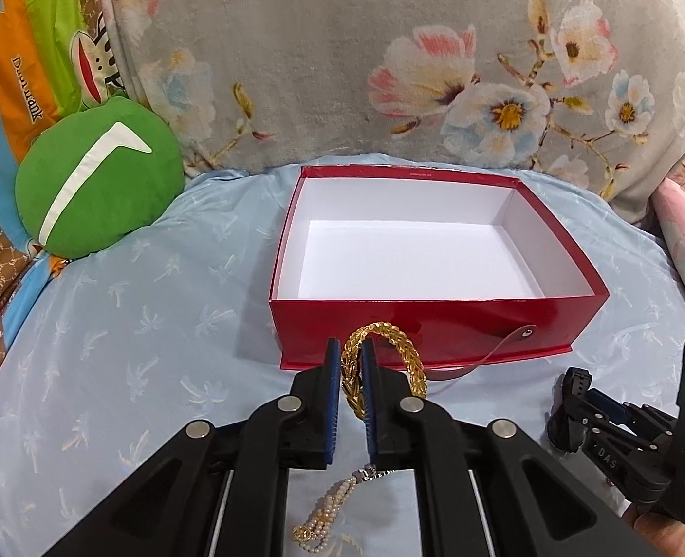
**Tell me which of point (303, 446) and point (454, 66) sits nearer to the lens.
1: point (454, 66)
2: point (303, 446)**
2

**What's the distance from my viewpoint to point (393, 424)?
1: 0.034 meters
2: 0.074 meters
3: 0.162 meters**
2

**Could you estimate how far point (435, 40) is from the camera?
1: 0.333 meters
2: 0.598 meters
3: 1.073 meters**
1

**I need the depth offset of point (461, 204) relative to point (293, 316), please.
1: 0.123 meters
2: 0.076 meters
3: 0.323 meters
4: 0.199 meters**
4

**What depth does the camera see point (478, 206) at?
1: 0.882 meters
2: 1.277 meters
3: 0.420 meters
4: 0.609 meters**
3

